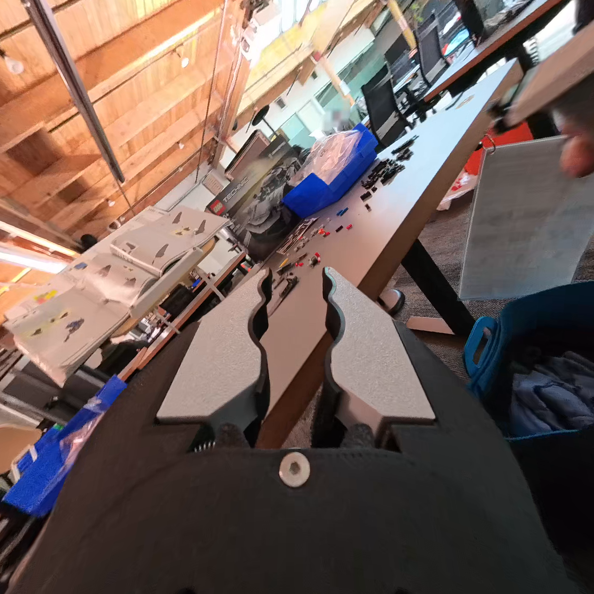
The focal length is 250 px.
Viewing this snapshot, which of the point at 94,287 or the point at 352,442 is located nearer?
the point at 352,442

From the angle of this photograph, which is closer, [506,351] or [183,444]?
[183,444]

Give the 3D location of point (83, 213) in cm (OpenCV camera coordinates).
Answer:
(-416.5, -162.6, 485.9)

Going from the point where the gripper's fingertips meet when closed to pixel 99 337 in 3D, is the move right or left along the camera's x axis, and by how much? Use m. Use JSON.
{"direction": "left", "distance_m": 0.393}

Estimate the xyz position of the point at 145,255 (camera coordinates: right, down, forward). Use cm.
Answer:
(-35.7, -9.9, 58.9)

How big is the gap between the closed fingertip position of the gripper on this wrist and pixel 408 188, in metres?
0.316

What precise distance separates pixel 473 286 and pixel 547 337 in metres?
0.215

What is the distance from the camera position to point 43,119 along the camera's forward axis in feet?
9.022

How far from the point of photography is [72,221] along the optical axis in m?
4.800

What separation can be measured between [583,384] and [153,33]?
200.58 inches

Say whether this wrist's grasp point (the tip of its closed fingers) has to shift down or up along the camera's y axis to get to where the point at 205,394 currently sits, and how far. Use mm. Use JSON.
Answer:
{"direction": "down", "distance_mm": 42}

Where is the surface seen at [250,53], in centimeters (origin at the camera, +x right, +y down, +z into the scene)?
(-72.8, -378.0, 387.1)

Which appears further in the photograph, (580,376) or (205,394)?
(580,376)

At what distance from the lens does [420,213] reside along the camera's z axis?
324 mm

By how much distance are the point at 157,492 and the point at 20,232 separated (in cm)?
431.3

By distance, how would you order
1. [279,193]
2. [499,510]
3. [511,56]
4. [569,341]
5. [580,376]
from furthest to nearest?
[511,56] > [279,193] > [569,341] > [580,376] > [499,510]

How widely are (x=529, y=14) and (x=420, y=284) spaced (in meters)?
1.198

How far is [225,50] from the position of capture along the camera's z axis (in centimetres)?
479.0

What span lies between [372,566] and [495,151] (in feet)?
2.662

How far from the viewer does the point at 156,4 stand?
3.125 metres

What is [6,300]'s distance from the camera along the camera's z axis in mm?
4787

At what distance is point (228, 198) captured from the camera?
0.843m

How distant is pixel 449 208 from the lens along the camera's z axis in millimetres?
1719

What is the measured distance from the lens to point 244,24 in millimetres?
3753

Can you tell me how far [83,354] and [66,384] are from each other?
50.5cm

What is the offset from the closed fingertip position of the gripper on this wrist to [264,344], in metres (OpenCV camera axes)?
(-0.046, 0.084, 0.205)

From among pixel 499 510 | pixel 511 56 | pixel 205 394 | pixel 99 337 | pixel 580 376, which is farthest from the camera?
pixel 511 56
